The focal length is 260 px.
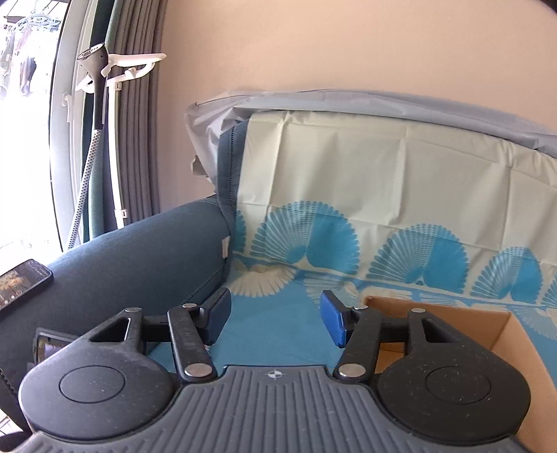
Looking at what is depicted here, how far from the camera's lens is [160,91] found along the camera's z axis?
856 mm

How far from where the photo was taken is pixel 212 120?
0.700 metres

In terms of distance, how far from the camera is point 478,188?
0.487 meters

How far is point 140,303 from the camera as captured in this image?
0.358 m

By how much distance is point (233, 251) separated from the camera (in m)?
0.665

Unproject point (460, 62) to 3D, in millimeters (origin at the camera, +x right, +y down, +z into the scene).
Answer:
(579, -533, 520)

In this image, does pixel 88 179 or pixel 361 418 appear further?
pixel 88 179

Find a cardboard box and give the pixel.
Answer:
(501, 335)

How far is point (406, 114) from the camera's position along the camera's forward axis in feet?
1.731

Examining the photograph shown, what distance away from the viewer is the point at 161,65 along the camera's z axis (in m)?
0.818

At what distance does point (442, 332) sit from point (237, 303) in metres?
0.490

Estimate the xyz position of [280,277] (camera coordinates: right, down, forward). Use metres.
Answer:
(0.012, 0.104, 0.609)

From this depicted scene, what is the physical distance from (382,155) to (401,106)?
147mm

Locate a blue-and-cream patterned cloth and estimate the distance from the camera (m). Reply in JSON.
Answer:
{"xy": [382, 216], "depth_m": 0.565}

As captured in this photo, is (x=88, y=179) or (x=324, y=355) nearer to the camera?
(x=324, y=355)

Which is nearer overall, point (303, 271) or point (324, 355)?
point (324, 355)

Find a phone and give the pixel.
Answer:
(21, 282)

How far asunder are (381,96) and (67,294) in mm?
783

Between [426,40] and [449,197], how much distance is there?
0.516 meters

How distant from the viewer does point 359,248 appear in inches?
22.97
